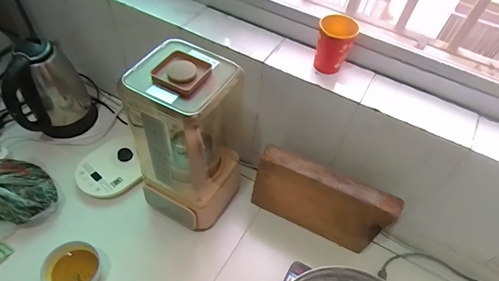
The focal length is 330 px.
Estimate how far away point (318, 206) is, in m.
0.72
